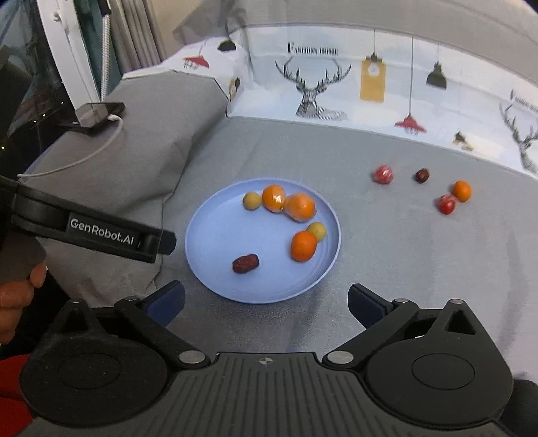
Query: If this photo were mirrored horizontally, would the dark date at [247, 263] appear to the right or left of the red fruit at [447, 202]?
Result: right
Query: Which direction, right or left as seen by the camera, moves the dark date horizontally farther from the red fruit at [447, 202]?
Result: left
